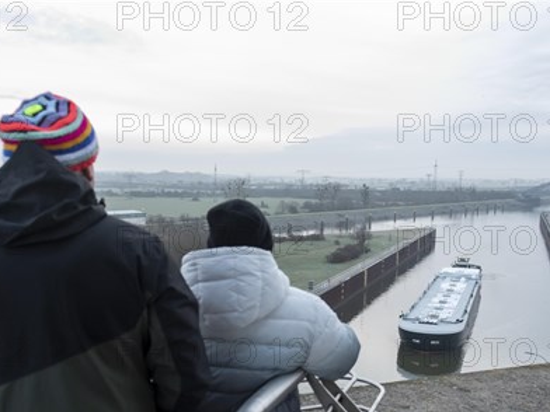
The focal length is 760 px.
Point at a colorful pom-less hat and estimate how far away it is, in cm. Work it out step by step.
Position in the image: (51, 131)
Edges: (2, 117), (98, 146)
Span in the image = √((98 − 2)² + (146 − 117)²) = 100 px
Actual span ≈ 24.0 cm
Depth = focal length × actual span ÷ span in the image = 760 × 24.0 ÷ 100 = 182.4 cm
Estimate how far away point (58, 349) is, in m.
1.777
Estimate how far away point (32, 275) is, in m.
1.771
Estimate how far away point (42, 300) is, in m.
1.773
